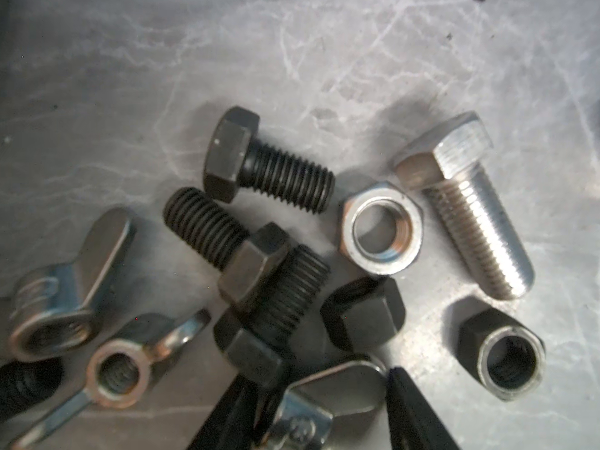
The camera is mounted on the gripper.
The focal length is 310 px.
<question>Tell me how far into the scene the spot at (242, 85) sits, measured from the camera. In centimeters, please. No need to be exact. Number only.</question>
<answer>10</answer>
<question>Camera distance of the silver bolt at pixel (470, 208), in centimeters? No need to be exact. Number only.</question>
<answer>8</answer>
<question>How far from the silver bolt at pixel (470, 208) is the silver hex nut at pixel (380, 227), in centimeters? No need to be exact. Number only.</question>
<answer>3</answer>
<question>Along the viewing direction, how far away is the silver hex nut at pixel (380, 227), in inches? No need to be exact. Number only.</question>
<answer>4</answer>
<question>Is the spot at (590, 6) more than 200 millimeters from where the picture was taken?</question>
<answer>no</answer>
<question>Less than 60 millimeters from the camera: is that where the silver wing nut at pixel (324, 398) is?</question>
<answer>no</answer>
